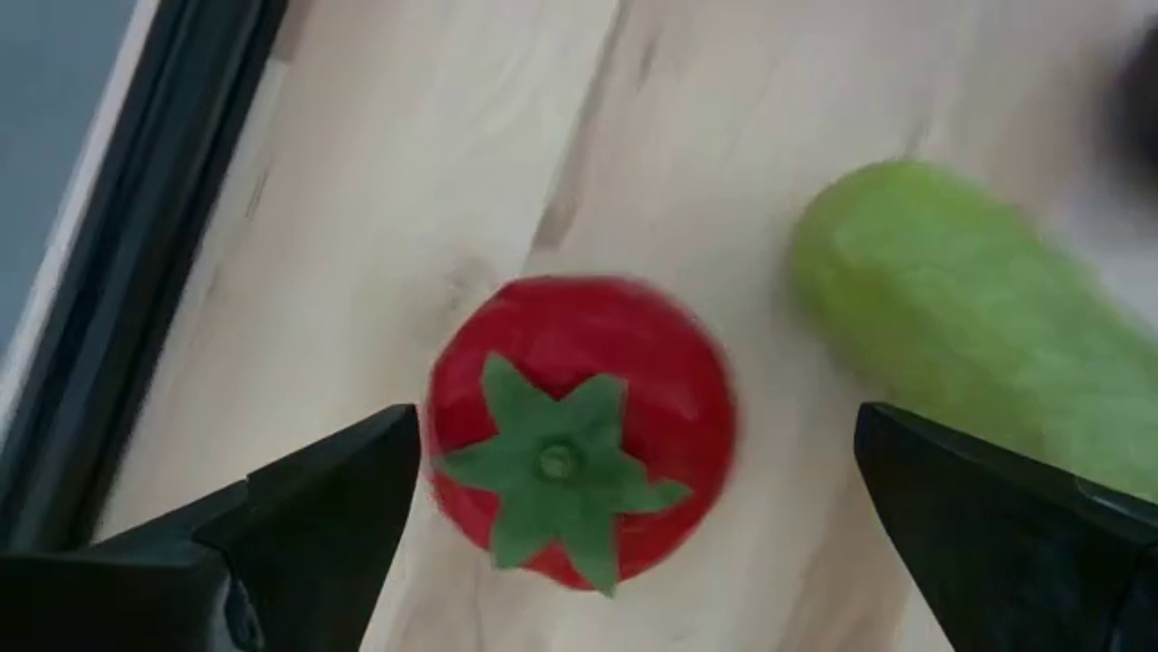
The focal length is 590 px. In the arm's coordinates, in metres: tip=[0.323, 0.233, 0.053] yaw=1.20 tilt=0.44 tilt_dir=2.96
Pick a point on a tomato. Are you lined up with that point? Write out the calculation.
Tomato: at (579, 435)
Going straight down, the gripper lands at: (638, 434)
Gap right in the image ≈ -0.011 m
Gap up in the image ≈ 0.000 m
Image right, in the arm's axes = (cos(yaw), sin(yaw)) = (cos(1.20), sin(1.20)) = (0.362, 0.932)
Image up, in the arm's axes = (-sin(yaw), cos(yaw)) = (-0.932, 0.362)
Move = gap right · image right + gap up · image up = -0.011 · (0.362, 0.932) + 0.000 · (-0.932, 0.362) = (-0.004, -0.010) m
Goal = tip + move = (0.323, 0.233) + (-0.004, -0.010) = (0.319, 0.223) m
Length of the move = √((-0.004)² + (-0.010)²) = 0.011 m
Lined up (within 0.02 m)? 0.011 < 0.02, so yes
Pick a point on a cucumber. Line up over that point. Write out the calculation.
Cucumber: at (979, 317)
Going straight down, the gripper lands at: (638, 434)
Gap right in the image ≈ 0.070 m
Gap up in the image ≈ 0.023 m
Image right, in the arm's axes = (cos(yaw), sin(yaw)) = (cos(1.20), sin(1.20)) = (0.362, 0.932)
Image up, in the arm's axes = (-sin(yaw), cos(yaw)) = (-0.932, 0.362)
Move = gap right · image right + gap up · image up = 0.070 · (0.362, 0.932) + 0.023 · (-0.932, 0.362) = (0.004, 0.074) m
Goal = tip + move = (0.323, 0.233) + (0.004, 0.074) = (0.327, 0.307) m
Length of the move = √(0.004² + 0.074²) = 0.074 m
Already lined up (within 0.02 m)? 0.074 ≥ 0.02, so no
